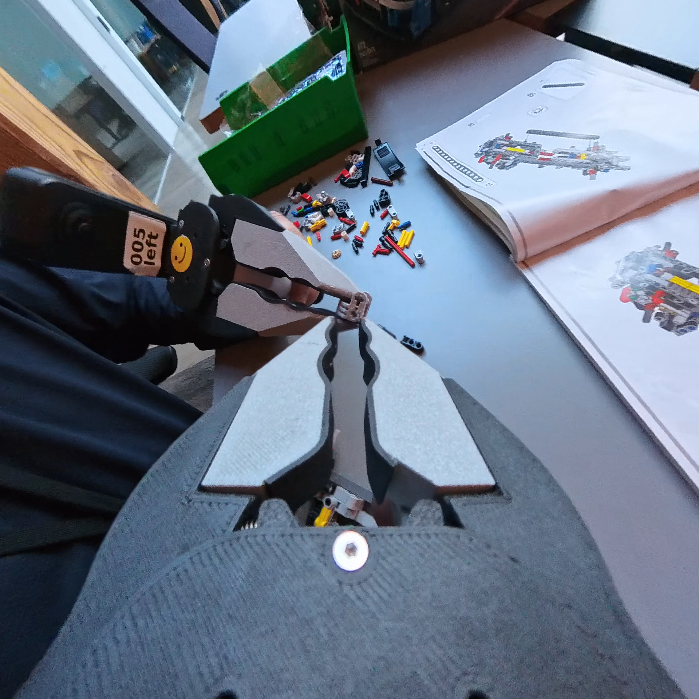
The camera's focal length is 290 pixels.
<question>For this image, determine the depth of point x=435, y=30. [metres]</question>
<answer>Roughly 0.514 metres.</answer>
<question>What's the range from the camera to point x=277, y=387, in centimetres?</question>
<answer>9.1 centimetres.</answer>
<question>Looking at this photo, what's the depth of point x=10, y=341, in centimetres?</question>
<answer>Point x=10, y=341 sits about 26.3 centimetres away.</answer>
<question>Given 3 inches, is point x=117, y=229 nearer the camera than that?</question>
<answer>No</answer>
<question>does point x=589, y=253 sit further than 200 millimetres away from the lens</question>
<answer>Yes</answer>
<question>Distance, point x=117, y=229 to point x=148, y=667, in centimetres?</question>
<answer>My estimate is 21.1 centimetres.</answer>
